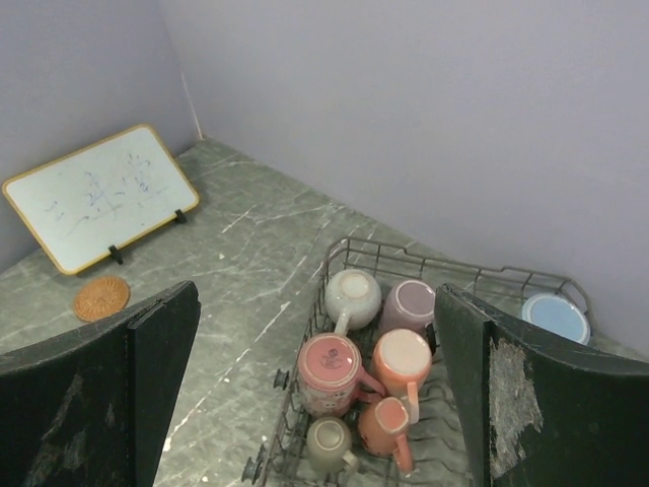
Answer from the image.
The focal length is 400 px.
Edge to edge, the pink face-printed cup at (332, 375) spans 9 centimetres.
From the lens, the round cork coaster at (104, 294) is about 74 centimetres away.
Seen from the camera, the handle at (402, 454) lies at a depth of 52 centimetres.
